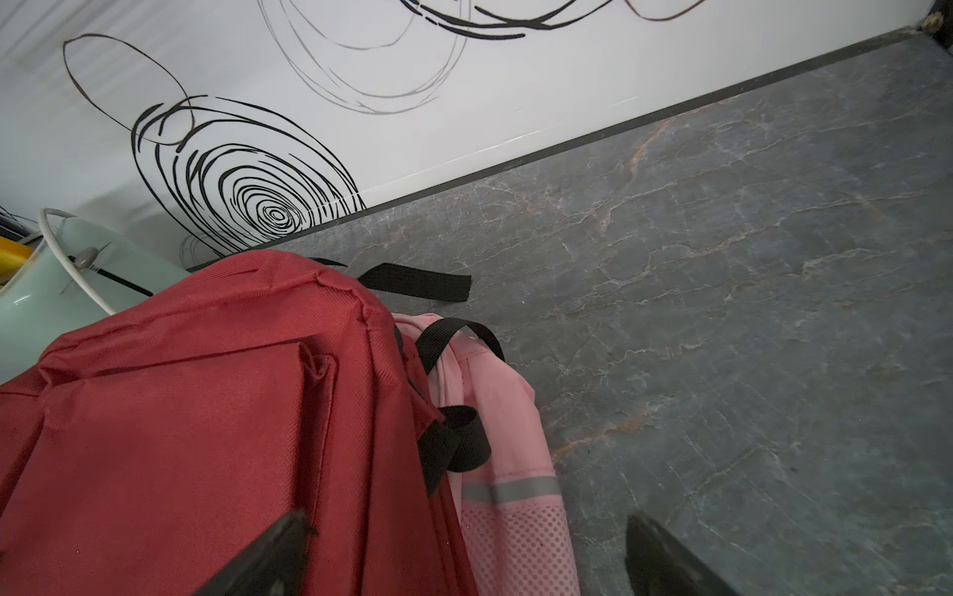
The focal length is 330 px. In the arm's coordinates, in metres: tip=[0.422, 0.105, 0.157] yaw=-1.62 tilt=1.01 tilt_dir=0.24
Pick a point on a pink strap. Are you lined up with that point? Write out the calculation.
Pink strap: at (505, 465)
Going straight down, the gripper lands at: (552, 489)
Gap right in the image ≈ -0.026 m
Gap up in the image ≈ 0.012 m
Image right, in the arm's axes = (cos(yaw), sin(yaw)) = (cos(-1.62), sin(-1.62)) = (-0.049, -0.999)
Image up, in the arm's axes = (-sin(yaw), cos(yaw)) = (0.999, -0.049)
Move = gap right · image right + gap up · image up = -0.026 · (-0.049, -0.999) + 0.012 · (0.999, -0.049) = (0.013, 0.025) m
Goal = tip + move = (0.422, 0.105) + (0.013, 0.025) = (0.435, 0.130) m
Distance to move = √(0.013² + 0.025²) = 0.028 m
Lined up (within 0.02 m)? 0.028 ≥ 0.02, so no
